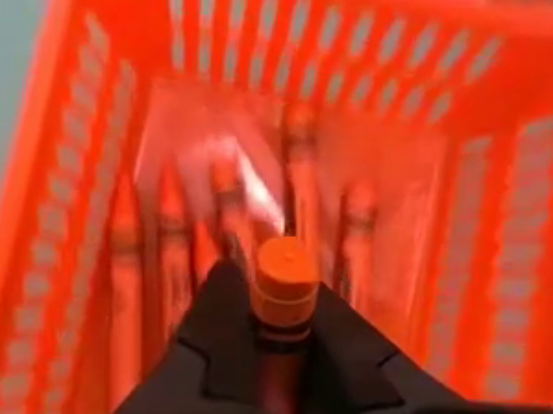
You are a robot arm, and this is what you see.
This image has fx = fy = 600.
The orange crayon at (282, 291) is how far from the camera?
82mm.
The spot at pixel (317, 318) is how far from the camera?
87mm.
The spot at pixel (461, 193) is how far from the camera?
177mm.
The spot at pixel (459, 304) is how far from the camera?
169mm.
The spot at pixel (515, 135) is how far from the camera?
159mm.
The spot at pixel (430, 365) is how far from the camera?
170mm.
